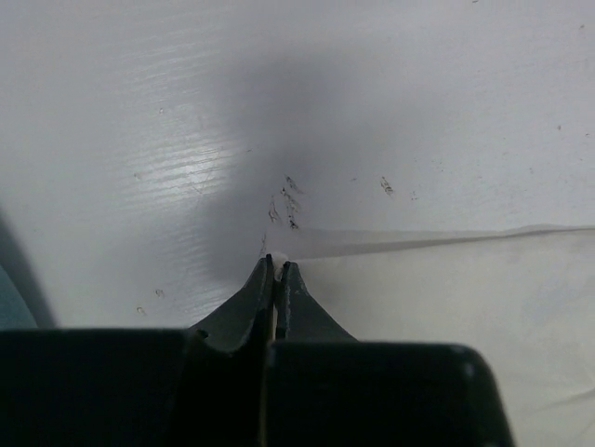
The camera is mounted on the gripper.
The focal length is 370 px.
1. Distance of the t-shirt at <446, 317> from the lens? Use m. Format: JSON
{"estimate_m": 0.190}
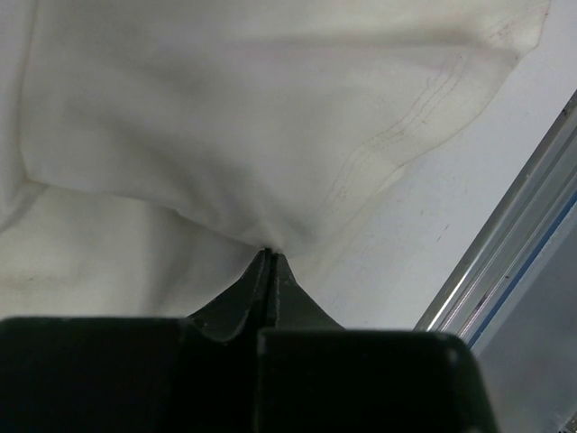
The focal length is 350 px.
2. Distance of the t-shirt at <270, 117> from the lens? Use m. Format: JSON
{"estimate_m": 0.127}
